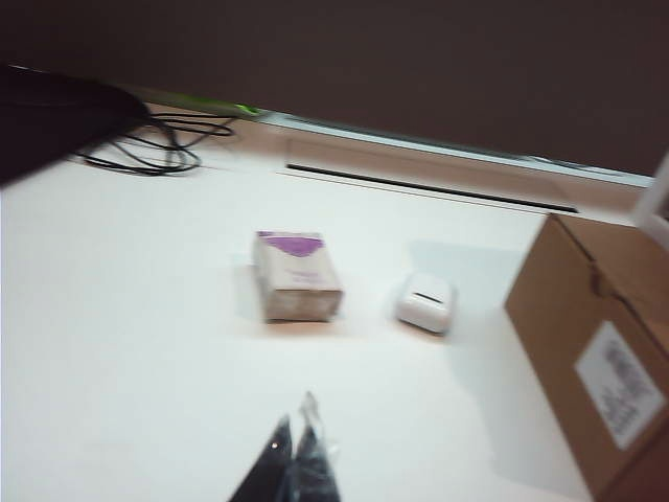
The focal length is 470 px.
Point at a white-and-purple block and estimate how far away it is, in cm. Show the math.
Position in the image: (295, 274)
Opposite edges: (255, 276), (337, 276)
Size in pixels = 337 - 255 = 82 px
True size ≈ 5.7 cm
Distance from the camera = focal length · true size / size in pixels = 470 · 5.7 / 82 = 32.7 cm
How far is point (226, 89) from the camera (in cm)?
64.8
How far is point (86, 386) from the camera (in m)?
0.250
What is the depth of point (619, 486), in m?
0.243
